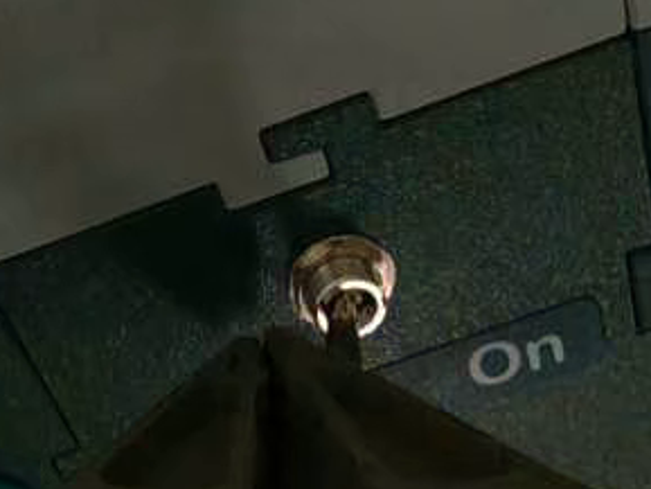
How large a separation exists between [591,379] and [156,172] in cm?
8.5

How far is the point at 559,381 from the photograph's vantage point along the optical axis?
174 millimetres

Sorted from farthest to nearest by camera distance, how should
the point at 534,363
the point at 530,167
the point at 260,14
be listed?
the point at 534,363, the point at 530,167, the point at 260,14

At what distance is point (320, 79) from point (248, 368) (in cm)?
4.2

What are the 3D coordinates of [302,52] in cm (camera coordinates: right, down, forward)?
(-0.3, -2.6, 13.3)

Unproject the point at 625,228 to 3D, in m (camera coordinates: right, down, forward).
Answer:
(0.046, -0.003, 0.159)

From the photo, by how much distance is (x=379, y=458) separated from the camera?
95 millimetres

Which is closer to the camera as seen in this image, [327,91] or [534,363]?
[327,91]

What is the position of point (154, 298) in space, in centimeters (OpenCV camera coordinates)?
(-2.6, 0.8, 14.8)

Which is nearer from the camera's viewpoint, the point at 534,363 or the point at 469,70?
the point at 469,70

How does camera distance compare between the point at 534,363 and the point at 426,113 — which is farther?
the point at 534,363

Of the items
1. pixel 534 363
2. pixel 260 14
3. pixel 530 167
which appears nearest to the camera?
pixel 260 14

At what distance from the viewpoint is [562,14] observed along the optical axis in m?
0.14

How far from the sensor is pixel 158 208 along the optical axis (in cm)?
14.0

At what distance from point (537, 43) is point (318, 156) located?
3.4 centimetres

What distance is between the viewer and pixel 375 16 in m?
0.13

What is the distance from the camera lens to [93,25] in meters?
0.12

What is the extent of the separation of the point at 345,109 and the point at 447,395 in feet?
0.19

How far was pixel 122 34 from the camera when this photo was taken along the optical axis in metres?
0.13

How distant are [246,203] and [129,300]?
2.4cm

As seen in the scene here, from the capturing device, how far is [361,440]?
0.10 metres

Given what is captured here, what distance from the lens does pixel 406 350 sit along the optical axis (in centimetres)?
16.3
